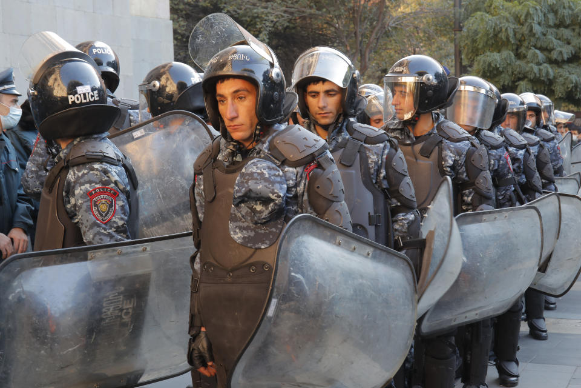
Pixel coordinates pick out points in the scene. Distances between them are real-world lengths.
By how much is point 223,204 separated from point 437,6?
20591 millimetres

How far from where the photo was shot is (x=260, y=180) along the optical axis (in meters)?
2.66

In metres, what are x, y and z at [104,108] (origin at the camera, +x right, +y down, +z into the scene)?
(-0.85, -0.39, 3.31)

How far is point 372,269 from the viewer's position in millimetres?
2693

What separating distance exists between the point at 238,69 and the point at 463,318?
6.89 ft

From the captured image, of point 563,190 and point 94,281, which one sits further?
point 563,190

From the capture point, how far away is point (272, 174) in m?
2.69

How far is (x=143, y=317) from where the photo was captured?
311 centimetres

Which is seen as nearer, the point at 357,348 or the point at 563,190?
the point at 357,348

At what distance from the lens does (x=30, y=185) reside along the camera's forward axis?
3.86 metres

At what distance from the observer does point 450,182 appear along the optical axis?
3.40 m

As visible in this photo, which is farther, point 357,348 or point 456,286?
point 456,286

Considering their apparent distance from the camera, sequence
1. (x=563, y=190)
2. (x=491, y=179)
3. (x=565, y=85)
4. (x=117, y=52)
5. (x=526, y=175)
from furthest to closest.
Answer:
1. (x=565, y=85)
2. (x=117, y=52)
3. (x=563, y=190)
4. (x=526, y=175)
5. (x=491, y=179)

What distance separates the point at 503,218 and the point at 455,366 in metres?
0.95

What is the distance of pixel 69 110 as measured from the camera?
3256 millimetres

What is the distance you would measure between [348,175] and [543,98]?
836 cm

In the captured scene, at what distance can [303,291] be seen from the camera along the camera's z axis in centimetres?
244

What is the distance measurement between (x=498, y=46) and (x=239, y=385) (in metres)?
19.0

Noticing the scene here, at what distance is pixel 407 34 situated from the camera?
2247 centimetres

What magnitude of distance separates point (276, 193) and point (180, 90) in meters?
2.59

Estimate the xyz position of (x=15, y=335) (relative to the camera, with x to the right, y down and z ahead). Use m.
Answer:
(-1.03, 0.53, 2.71)

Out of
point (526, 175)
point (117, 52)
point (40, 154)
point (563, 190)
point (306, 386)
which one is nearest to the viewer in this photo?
point (306, 386)

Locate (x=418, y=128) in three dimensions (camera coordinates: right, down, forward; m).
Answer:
(0.86, -0.44, 4.84)
